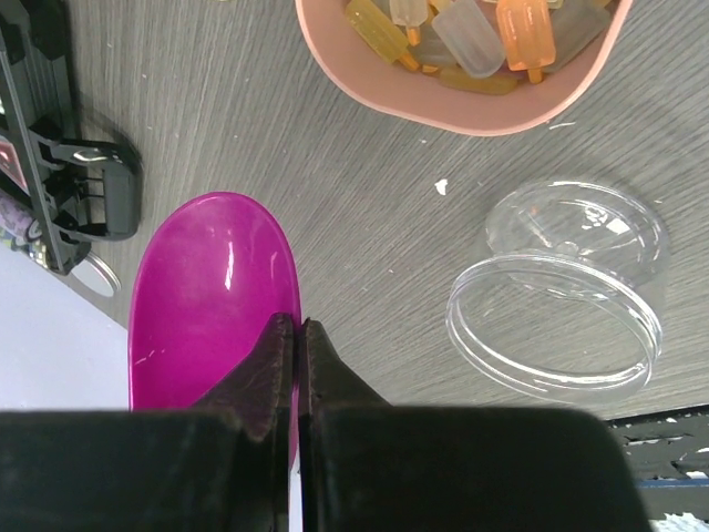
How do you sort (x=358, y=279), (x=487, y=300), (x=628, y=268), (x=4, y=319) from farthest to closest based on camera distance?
1. (x=4, y=319)
2. (x=358, y=279)
3. (x=487, y=300)
4. (x=628, y=268)

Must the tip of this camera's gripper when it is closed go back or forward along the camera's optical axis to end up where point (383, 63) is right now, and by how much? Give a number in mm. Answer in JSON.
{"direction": "forward", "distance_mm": 43}

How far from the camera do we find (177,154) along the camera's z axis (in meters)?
0.33

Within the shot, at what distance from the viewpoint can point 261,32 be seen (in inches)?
9.17

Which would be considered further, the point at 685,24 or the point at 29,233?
the point at 29,233

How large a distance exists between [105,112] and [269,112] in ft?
0.50

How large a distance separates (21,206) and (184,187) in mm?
173

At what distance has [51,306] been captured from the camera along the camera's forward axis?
0.73 meters

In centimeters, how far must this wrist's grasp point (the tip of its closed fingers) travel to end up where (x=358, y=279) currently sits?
19.7

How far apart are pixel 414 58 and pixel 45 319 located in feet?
2.49

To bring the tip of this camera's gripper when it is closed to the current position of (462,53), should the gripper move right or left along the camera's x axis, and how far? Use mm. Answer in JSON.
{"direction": "right", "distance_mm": 56}

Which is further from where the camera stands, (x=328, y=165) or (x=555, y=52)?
(x=328, y=165)

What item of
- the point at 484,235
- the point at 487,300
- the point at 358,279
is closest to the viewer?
the point at 484,235

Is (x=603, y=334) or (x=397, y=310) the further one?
(x=397, y=310)

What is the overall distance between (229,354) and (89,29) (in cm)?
24.6

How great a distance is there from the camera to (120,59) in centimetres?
29.0

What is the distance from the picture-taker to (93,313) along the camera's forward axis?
0.76 meters

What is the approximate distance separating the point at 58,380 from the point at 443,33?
756 mm

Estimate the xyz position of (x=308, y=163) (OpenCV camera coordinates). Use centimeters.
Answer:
(-2.8, -6.1, 28.3)

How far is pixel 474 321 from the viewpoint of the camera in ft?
1.05

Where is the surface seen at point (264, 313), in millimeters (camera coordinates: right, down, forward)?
(-29, 15, 151)

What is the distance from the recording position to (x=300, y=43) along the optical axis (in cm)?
22.9

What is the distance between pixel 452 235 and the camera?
0.900ft

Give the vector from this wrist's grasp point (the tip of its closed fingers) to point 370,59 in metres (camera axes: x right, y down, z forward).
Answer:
(0.024, -0.101, 0.041)

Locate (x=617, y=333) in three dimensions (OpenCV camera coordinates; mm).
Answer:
(141, 36, 272)

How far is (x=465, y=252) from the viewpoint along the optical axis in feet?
0.92

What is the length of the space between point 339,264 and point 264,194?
7.2 cm
